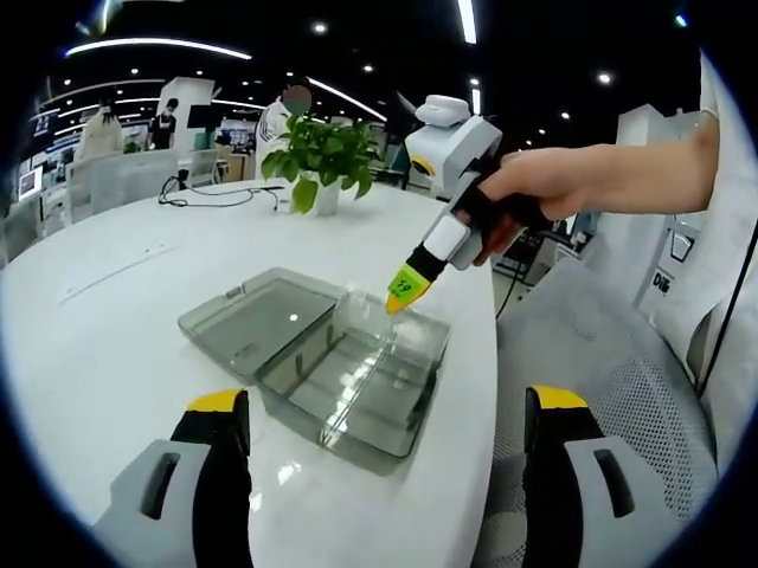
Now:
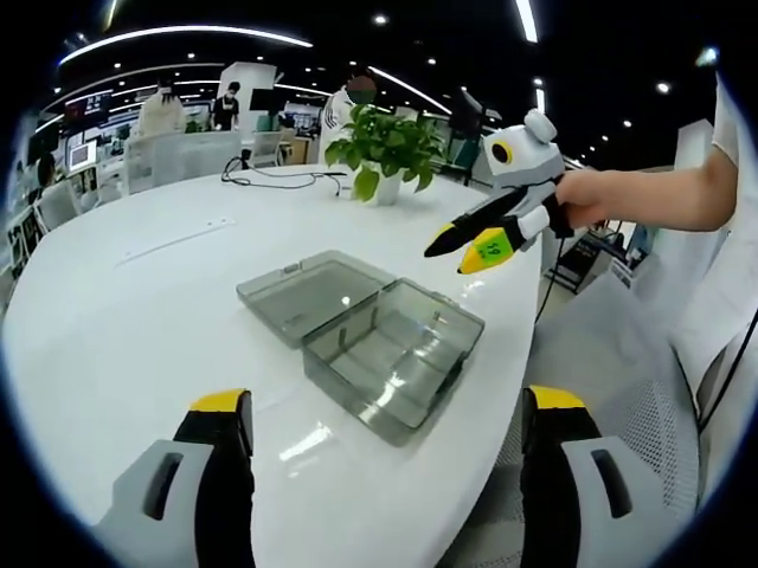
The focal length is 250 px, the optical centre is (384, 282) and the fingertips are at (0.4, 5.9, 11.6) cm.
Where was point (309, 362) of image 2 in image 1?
[268, 398]
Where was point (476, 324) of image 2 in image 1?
[442, 330]
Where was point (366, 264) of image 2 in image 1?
[312, 279]
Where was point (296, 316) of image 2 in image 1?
[247, 346]
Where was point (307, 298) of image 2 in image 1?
[255, 325]
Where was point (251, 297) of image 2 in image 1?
[195, 330]
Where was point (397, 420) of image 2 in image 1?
[378, 449]
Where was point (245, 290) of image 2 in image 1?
[187, 322]
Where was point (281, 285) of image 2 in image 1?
[225, 313]
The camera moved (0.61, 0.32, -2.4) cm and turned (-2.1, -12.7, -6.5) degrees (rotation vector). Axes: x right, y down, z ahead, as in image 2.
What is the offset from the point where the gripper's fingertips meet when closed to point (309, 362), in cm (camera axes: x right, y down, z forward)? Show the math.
Match in image 1: (268, 398)
Lens distortion: too large to triangulate
Depth by eye: about 19.2 cm
Right of the camera: about -6.2 cm
Down from the camera: about 6.6 cm
Offset = (right, down, depth) - fingertips = (-6.2, 6.6, 19.2) - (0.4, 5.9, 11.6) = (-6.6, 0.7, 7.6) cm
Between the fingers? no
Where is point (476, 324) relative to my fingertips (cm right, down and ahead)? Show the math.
Match in image 1: (442, 330)
Lens distortion: too large to triangulate
Depth by eye: about 25.9 cm
Right of the camera: about 10.1 cm
Down from the camera: about 4.7 cm
Offset = (right, down, depth) - fingertips = (10.1, 4.7, 25.9) - (0.4, 5.9, 11.6) = (9.7, -1.2, 14.3) cm
Between the fingers? no
